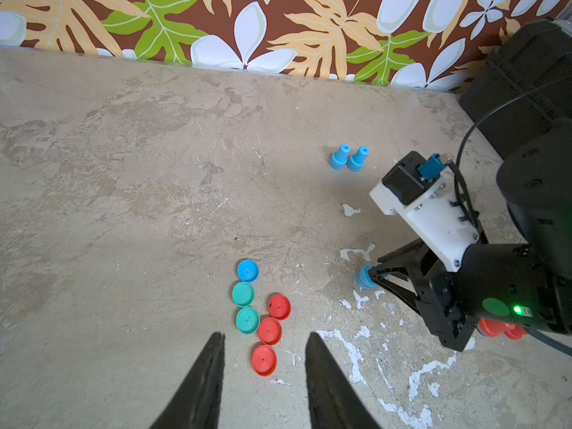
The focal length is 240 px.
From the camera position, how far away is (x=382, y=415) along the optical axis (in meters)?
0.264

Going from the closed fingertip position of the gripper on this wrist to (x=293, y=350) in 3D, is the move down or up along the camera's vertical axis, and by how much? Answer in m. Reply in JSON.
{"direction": "down", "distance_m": 0.092}

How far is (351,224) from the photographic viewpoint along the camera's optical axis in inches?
14.75

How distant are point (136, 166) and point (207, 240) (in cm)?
14.9

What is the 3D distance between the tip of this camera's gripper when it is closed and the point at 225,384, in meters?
0.186

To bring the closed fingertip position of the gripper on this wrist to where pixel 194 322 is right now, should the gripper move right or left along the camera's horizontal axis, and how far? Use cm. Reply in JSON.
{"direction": "left", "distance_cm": 9.2}

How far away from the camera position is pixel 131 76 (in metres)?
0.409

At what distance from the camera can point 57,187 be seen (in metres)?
0.281

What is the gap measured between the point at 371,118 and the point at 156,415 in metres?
0.562

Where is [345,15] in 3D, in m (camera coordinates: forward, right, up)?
(0.498, 0.120, 0.382)

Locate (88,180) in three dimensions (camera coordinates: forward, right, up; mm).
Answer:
(297, -262, 42)

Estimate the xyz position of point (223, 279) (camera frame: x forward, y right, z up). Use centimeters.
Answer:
(28.5, -7.6, -7.3)

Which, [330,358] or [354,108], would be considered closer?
[330,358]

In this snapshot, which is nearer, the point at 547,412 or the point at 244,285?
the point at 244,285

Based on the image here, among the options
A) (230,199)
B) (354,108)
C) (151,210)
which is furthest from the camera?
(354,108)

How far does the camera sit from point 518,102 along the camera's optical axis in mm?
529

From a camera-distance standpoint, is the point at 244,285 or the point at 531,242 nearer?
the point at 531,242

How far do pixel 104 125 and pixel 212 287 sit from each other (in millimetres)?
291

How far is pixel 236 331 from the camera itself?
0.860 ft

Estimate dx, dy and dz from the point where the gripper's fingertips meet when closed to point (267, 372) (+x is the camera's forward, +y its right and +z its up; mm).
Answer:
(154, -12, -104)

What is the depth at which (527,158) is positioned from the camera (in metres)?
0.149

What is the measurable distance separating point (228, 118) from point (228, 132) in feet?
0.109

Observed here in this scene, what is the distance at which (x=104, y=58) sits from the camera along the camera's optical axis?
415mm

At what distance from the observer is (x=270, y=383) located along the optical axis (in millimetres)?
249

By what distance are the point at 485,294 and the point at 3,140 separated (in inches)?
21.98

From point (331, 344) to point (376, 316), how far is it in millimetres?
71

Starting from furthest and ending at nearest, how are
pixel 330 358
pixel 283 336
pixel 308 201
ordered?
1. pixel 308 201
2. pixel 283 336
3. pixel 330 358
